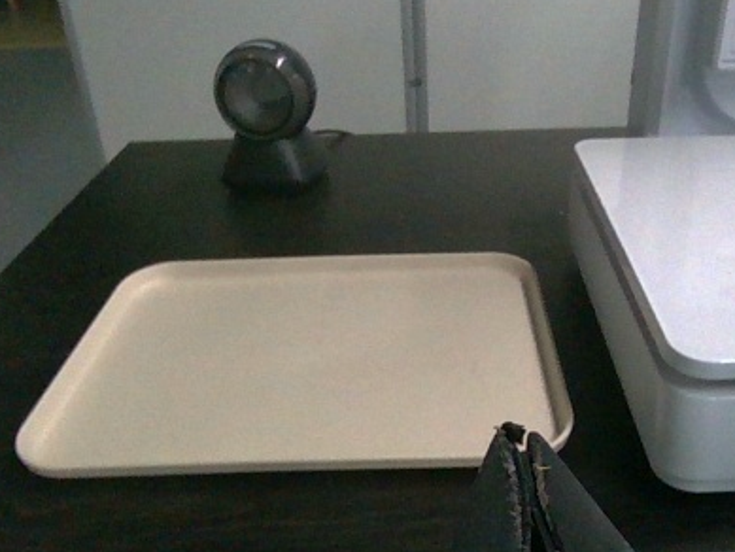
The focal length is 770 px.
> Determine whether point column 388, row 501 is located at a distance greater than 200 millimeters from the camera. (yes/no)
Yes
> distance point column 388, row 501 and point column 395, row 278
220 millimeters
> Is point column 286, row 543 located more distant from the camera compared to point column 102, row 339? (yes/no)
No
